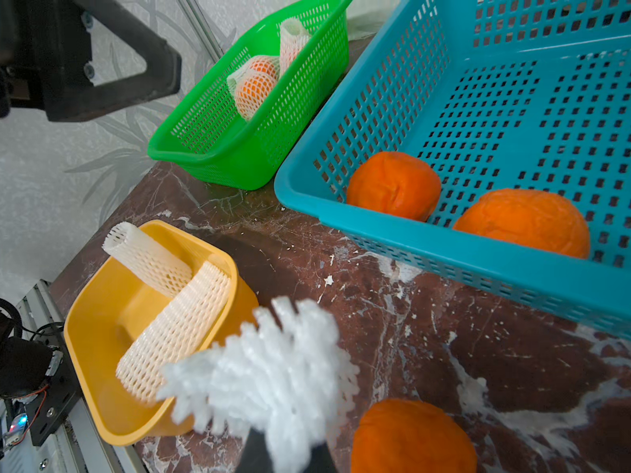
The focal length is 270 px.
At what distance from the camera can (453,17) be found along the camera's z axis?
13.16 inches

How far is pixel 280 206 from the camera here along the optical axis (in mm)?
358

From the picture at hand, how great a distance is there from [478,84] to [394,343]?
296 mm

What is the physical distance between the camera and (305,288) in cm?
27.2

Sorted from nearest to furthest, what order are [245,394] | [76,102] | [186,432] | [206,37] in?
1. [245,394]
2. [76,102]
3. [186,432]
4. [206,37]

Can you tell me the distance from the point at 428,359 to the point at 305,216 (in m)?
0.19

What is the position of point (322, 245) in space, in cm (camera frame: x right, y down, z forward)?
(0.5, 1.0, 29.5)

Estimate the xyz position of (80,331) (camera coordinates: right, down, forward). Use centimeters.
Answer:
(-27.9, 10.5, 28.3)

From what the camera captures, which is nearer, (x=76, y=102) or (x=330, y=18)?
(x=76, y=102)

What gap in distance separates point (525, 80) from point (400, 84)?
132mm

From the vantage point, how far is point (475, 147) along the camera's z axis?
28.6 centimetres

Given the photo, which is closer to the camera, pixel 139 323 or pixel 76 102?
pixel 76 102

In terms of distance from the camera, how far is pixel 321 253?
0.29 metres

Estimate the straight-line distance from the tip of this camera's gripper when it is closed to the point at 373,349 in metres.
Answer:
0.14

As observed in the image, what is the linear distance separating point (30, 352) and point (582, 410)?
1.772 ft

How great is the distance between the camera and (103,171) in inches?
23.44

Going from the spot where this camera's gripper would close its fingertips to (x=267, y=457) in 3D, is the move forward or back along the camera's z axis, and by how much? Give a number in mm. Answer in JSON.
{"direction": "back", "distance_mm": 32}

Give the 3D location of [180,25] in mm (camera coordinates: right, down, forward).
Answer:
(-368, -532, 681)

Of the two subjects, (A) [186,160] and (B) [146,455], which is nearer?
(B) [146,455]

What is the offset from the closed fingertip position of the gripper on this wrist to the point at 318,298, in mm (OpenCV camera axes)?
(13, 5, 166)

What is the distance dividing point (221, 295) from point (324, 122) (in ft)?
0.62

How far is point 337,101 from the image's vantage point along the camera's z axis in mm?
239

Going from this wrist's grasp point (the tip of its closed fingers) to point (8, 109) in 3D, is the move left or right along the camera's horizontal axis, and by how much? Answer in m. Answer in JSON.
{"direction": "left", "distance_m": 0.128}

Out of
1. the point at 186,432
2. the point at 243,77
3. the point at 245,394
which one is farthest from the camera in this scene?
the point at 243,77

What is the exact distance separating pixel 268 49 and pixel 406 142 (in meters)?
0.42

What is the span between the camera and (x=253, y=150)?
340 millimetres

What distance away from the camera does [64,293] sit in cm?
45.4
